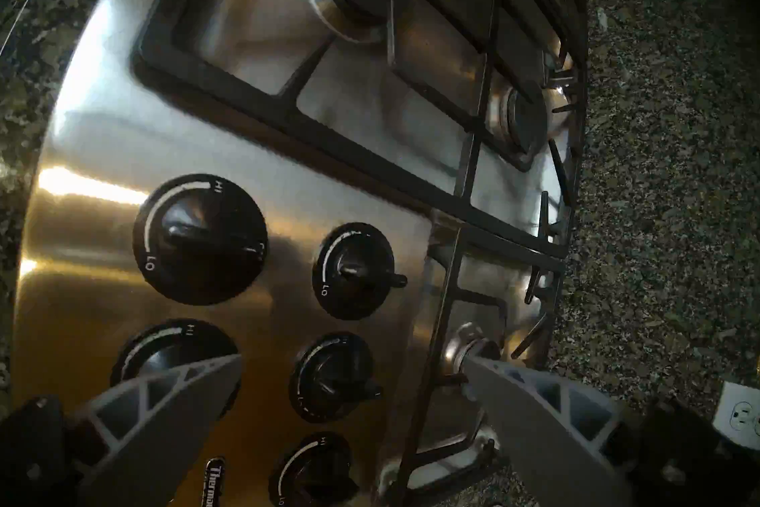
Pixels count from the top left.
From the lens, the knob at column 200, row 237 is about 14 cm away.
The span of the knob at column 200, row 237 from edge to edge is 7 cm.
